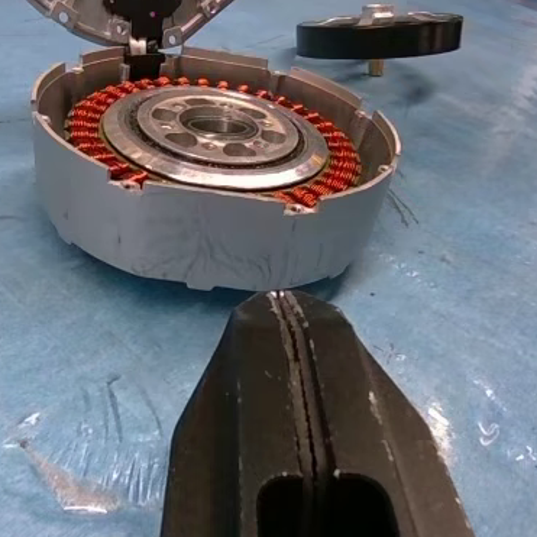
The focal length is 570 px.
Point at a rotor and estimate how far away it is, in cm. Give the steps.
Location: (378, 32)
Opposite edges: (297, 39), (461, 39)
Apparent span = 461 - 297 = 164 px
Physical span: about 7.9 cm
Distance from the camera = focal length * physical span / apparent span = 570 * 7.9 / 164 = 27.5 cm
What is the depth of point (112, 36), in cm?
17.1
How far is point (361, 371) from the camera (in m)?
0.07
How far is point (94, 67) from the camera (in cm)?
16.6
